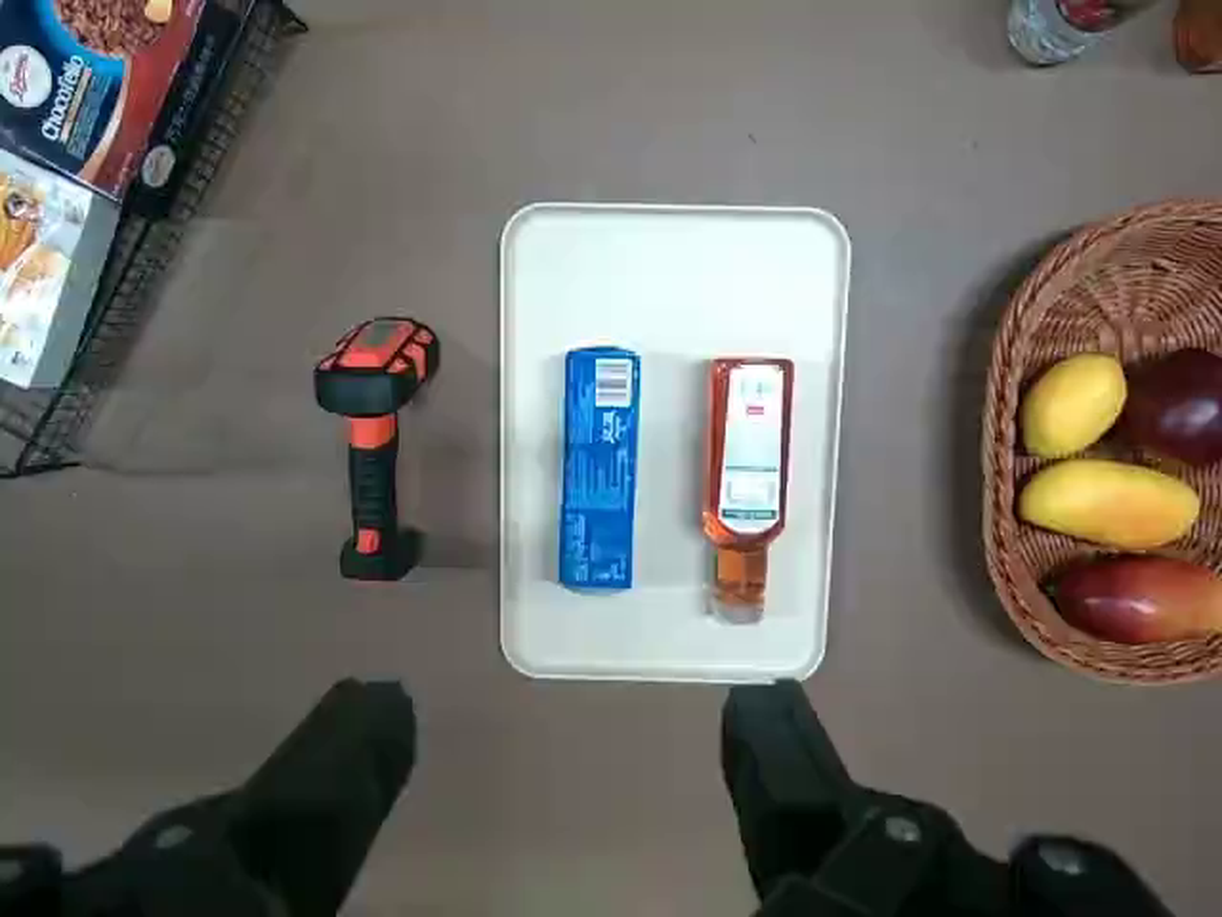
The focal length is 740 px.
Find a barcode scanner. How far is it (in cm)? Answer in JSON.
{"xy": [377, 449], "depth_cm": 52.3}
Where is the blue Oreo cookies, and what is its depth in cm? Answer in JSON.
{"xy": [602, 467], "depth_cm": 53.5}
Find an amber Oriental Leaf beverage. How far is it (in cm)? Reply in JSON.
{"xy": [747, 478], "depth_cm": 52.9}
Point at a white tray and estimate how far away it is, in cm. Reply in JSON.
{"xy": [671, 642], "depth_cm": 61.1}
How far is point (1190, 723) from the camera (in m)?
0.608
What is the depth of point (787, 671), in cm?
61.0
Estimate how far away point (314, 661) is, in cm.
62.4
